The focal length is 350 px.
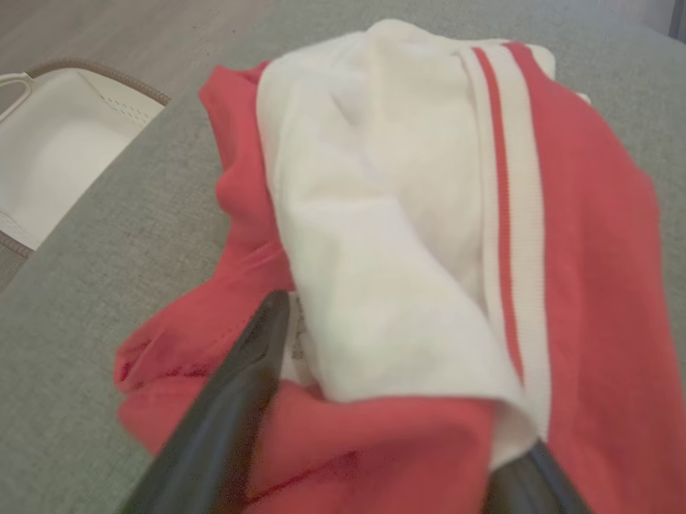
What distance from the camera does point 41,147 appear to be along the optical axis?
50.7cm

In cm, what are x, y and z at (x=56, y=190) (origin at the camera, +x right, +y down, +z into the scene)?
(-40.1, -9.3, 48.9)

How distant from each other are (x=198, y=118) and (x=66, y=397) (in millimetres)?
135

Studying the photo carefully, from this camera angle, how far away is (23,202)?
478 mm

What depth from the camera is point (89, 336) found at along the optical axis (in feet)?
0.432

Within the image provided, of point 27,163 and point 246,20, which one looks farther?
point 246,20

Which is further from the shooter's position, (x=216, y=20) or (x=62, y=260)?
(x=216, y=20)

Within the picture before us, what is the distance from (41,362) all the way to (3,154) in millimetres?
542

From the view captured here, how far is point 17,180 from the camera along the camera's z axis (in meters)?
0.485

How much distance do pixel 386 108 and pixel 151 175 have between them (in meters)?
0.114

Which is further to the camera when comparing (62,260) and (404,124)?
(62,260)

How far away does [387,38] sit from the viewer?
132mm

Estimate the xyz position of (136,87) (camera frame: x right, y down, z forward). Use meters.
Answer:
(-0.277, -0.227, 0.473)

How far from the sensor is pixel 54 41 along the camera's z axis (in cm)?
69.6

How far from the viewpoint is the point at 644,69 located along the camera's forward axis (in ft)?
0.638

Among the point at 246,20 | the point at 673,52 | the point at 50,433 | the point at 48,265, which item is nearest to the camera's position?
the point at 50,433

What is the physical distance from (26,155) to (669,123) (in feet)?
2.324

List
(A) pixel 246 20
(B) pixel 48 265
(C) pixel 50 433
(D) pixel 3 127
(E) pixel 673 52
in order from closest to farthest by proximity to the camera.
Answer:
(C) pixel 50 433 < (B) pixel 48 265 < (E) pixel 673 52 < (D) pixel 3 127 < (A) pixel 246 20

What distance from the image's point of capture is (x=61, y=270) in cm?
14.9

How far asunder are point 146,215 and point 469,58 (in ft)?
0.475

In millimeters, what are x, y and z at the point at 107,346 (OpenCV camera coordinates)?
(-89, 34, 130)

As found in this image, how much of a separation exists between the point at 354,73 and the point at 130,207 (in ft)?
0.373

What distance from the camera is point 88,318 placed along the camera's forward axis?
0.135m
